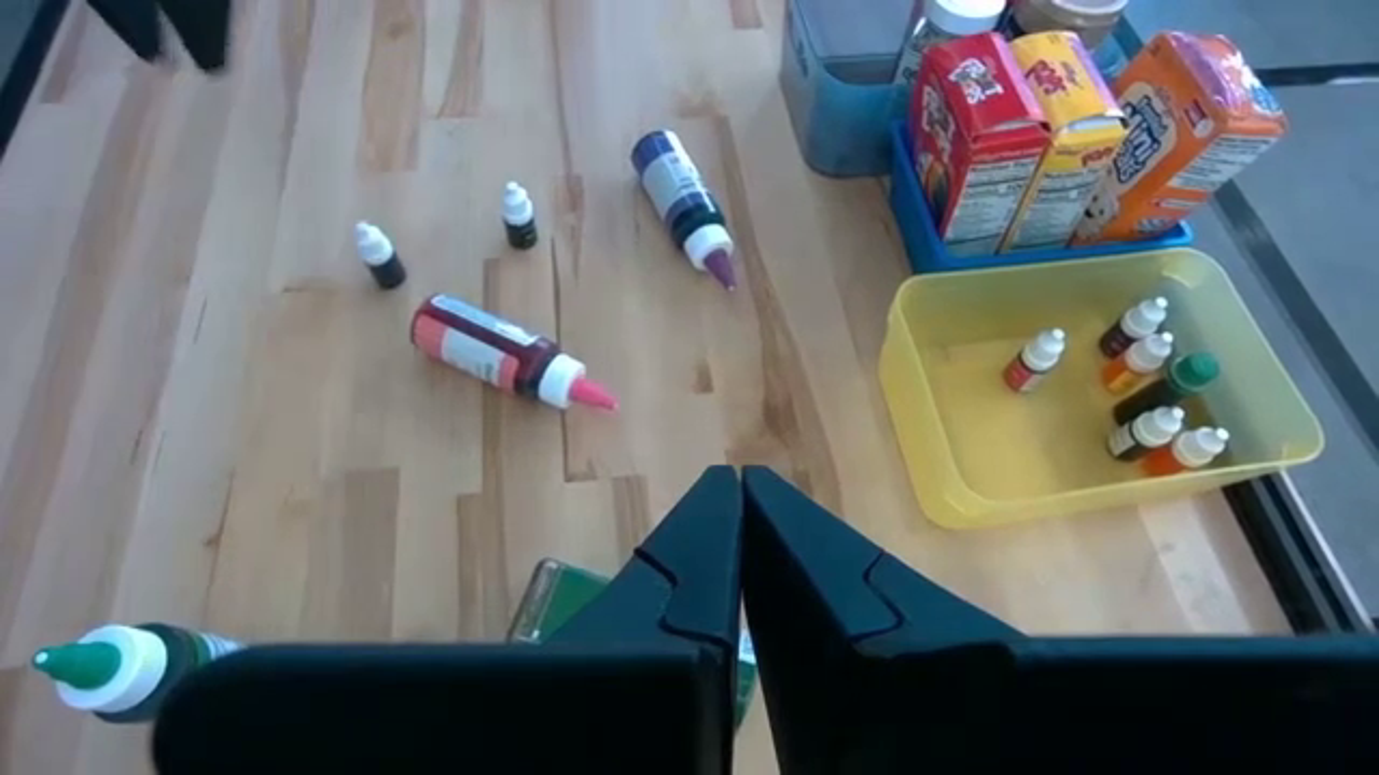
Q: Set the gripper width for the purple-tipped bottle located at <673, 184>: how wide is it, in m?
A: 0.033 m
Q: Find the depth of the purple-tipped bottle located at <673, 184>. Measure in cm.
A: 43.1 cm
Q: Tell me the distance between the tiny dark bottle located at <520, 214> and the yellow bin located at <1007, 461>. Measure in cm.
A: 31.5 cm
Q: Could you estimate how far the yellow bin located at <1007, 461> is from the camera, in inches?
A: 15.2 in
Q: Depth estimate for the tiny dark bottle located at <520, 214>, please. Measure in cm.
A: 41.9 cm
